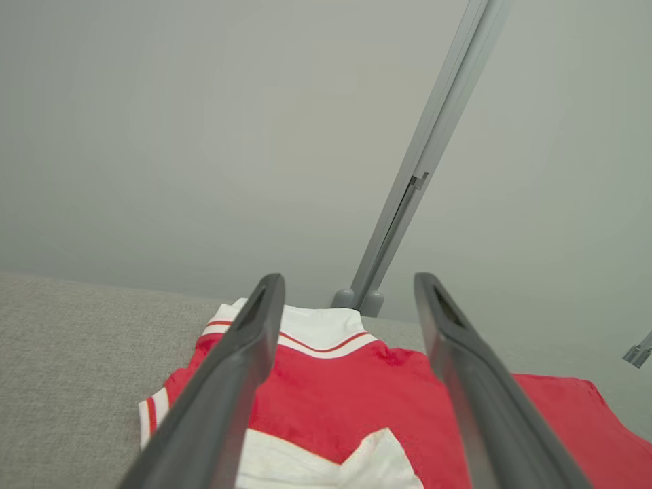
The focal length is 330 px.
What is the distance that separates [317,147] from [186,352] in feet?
1.26

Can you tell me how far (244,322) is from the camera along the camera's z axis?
3.45 inches

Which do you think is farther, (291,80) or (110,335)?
(291,80)

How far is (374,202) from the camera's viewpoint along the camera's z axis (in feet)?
1.97

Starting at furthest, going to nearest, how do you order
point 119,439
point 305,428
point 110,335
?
point 110,335 → point 305,428 → point 119,439

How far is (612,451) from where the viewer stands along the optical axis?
26.1cm

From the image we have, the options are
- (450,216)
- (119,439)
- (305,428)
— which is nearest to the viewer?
(119,439)

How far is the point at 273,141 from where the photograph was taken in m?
0.53

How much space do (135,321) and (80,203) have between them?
13.71 inches

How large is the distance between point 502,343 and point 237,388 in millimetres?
428

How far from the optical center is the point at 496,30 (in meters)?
0.51

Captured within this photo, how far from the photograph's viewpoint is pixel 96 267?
22.14 inches

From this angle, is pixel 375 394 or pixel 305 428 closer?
pixel 305 428

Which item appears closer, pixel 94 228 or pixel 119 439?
pixel 119 439

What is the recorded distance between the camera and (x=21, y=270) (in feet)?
1.77

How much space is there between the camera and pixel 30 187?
0.49 meters

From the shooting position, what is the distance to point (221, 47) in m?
0.46

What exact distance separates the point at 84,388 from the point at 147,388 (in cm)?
3.4

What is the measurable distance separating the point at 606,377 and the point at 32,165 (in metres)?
0.84

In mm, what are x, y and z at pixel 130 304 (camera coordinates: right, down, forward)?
(-161, 50, 286)

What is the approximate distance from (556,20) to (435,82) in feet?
0.77

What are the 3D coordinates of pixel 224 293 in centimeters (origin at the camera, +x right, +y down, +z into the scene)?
(-18.4, 9.1, 62.7)

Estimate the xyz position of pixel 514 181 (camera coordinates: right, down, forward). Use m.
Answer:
(0.377, -0.127, 0.633)
